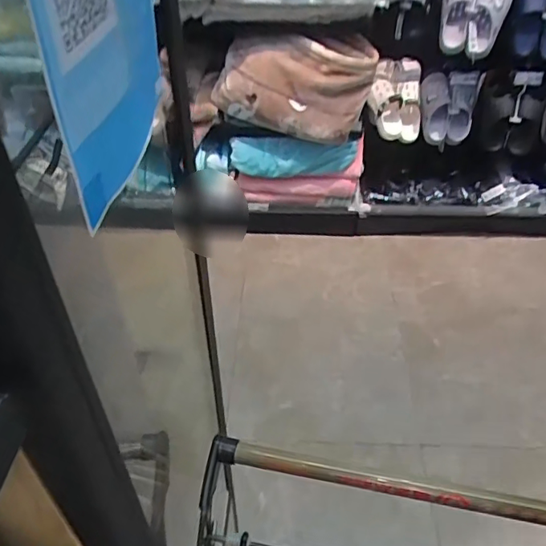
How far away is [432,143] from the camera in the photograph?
1.962 m

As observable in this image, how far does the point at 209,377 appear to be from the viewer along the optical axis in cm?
84.1

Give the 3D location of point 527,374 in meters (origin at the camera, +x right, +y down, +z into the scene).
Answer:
(0.815, 0.326, 1.691)

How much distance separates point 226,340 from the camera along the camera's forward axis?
1.946 meters

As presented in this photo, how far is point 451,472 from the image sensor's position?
1538mm

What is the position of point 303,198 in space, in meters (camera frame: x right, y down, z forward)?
(0.123, -0.296, 2.102)

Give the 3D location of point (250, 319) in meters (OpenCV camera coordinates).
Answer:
(-0.085, 0.172, 1.966)

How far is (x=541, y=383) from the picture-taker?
5.473ft

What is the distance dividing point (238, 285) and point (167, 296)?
1.231 m

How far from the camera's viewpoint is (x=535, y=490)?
1.504 m

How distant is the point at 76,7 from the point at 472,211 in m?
2.011

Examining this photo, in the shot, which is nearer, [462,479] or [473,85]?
[462,479]

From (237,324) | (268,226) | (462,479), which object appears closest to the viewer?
(462,479)

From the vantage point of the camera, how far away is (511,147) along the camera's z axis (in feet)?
6.105

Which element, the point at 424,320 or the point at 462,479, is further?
the point at 424,320

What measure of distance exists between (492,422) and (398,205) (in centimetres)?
91.5

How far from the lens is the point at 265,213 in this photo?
214.2 cm

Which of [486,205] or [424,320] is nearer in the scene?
[424,320]

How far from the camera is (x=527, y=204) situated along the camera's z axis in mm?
2011

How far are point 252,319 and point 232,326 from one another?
7.8 centimetres

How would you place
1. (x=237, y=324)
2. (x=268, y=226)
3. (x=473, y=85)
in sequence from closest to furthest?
(x=473, y=85) → (x=237, y=324) → (x=268, y=226)

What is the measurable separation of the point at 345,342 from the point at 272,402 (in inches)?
13.04

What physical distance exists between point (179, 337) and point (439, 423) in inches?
43.53
